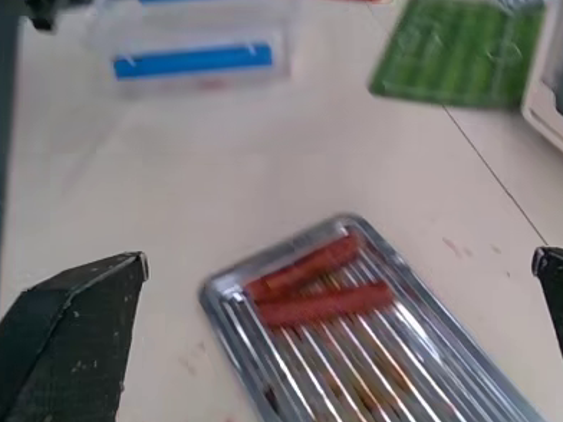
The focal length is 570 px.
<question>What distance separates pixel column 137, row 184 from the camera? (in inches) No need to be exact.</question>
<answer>roughly 20 in</answer>
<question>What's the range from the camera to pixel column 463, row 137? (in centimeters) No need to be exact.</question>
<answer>roughly 49 cm</answer>
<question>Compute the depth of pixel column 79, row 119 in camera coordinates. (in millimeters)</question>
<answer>roughly 572 mm</answer>
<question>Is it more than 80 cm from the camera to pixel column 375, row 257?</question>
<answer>no</answer>
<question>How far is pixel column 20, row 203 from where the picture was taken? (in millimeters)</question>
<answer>roughly 505 mm</answer>
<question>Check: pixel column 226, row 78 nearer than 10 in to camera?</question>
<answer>no</answer>
